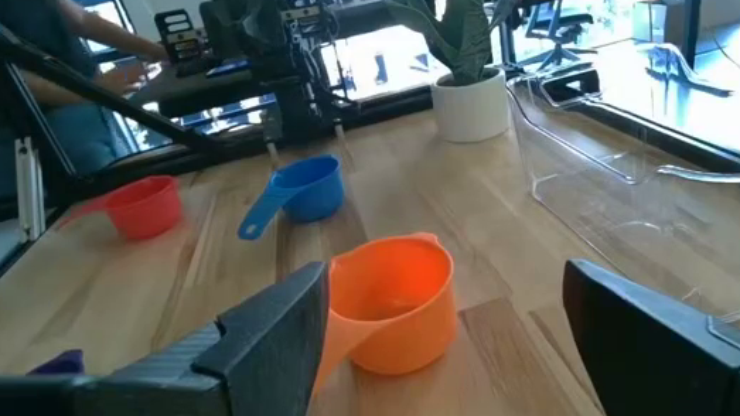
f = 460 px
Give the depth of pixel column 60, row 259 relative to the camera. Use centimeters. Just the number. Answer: 55.7
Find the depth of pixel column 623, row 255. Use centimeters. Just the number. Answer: 33.0
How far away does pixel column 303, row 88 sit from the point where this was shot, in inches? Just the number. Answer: 27.8
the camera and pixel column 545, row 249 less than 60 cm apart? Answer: Yes
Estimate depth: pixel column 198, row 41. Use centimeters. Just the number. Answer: 54.0
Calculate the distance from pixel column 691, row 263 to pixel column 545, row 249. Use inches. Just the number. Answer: 4.0
